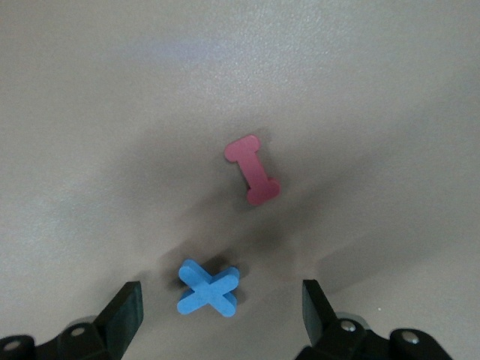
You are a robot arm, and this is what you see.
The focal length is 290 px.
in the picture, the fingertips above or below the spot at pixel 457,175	below
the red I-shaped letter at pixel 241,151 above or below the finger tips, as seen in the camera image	above
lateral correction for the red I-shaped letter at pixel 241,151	right: 10 mm
